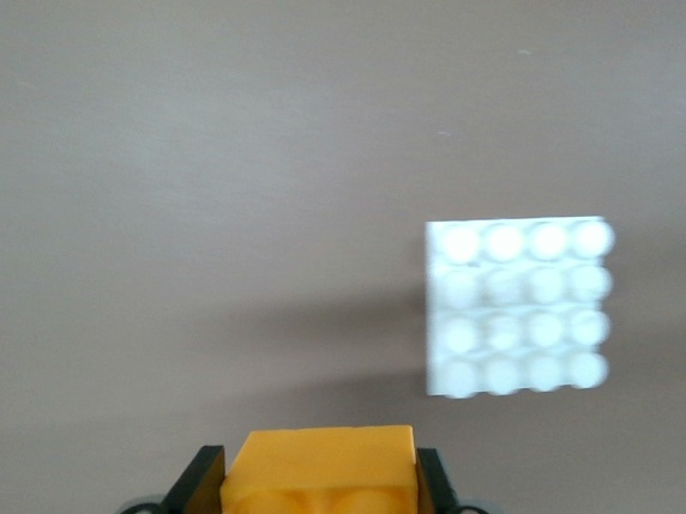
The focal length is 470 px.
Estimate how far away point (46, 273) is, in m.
0.307
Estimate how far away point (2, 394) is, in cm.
31.5
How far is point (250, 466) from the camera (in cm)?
15.3
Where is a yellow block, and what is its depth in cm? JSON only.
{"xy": [323, 497], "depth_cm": 14.1}
